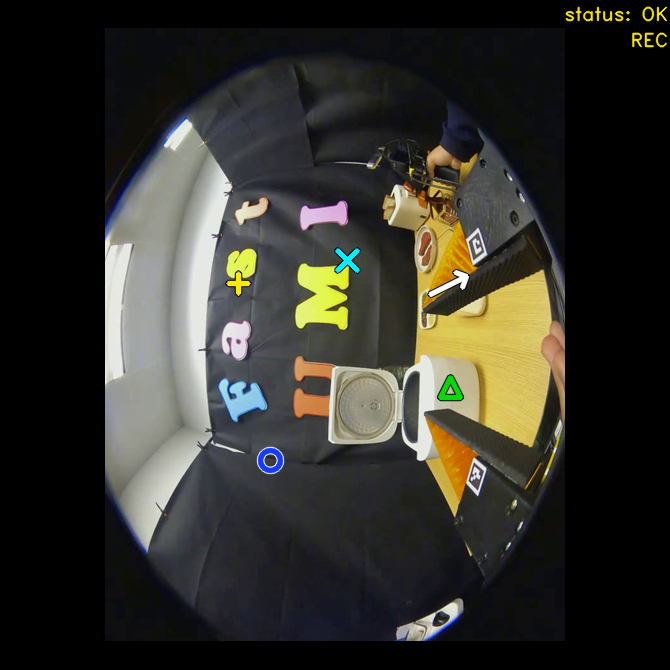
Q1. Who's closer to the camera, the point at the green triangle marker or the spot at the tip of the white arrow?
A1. Measured from the camera, the closer of the point at the green triangle marker and the spot at the tip of the white arrow is the spot at the tip of the white arrow.

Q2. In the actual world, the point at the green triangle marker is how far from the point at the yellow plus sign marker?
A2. The vector from the point at the green triangle marker to the point at the yellow plus sign marker has a length of 114.5cm.

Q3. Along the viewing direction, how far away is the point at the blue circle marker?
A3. The point at the blue circle marker has a depth from the camera of 87.5cm.

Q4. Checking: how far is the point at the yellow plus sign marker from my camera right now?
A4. The point at the yellow plus sign marker is at a depth of 98.4cm.

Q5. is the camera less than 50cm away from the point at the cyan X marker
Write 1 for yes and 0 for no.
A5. 0

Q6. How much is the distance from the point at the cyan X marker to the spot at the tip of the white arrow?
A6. The actual distance between the point at the cyan X marker and the spot at the tip of the white arrow is close to 91.2cm.

